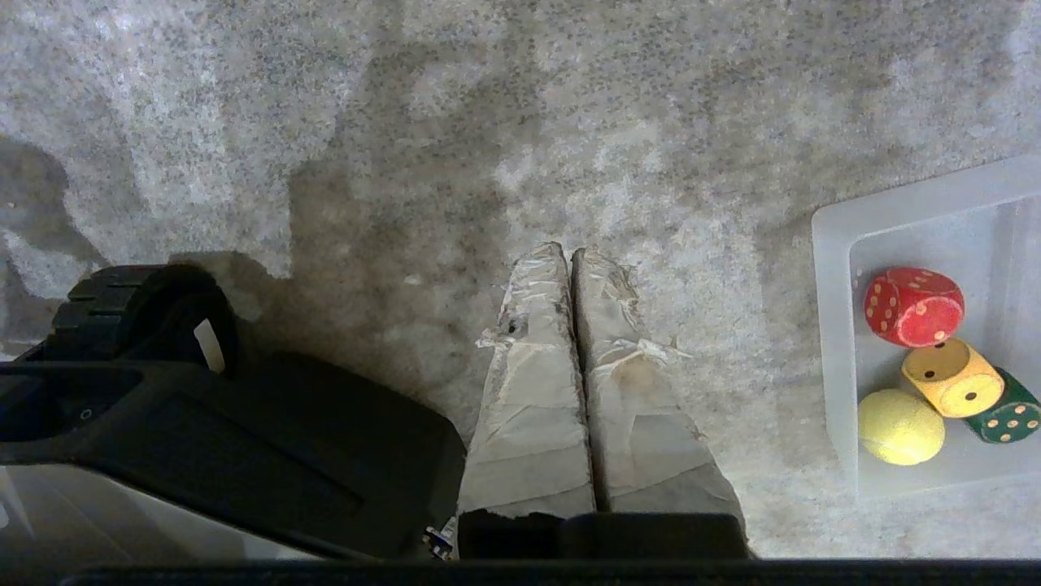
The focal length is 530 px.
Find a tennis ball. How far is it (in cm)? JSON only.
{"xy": [901, 424], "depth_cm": 43.8}
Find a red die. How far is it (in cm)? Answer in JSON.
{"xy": [912, 302], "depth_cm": 40.3}
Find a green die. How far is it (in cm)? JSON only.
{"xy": [1010, 420], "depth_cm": 43.3}
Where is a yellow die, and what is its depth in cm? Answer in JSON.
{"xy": [948, 371], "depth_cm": 42.3}
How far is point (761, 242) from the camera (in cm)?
42.4
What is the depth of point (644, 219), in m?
0.420
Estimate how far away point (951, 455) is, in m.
0.461
